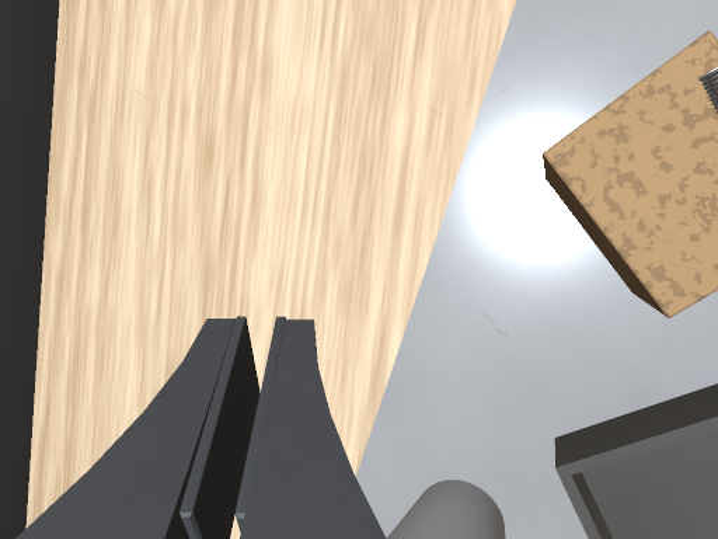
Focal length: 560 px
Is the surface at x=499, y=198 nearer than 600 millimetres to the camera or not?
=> Yes
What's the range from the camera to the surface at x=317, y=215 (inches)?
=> Somewhere near 12.1 inches.
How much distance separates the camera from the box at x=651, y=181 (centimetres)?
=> The camera is 17.3 centimetres from the box at x=651, y=181.
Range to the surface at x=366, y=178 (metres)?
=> Roughly 0.297 metres.
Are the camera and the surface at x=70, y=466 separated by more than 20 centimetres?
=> Yes
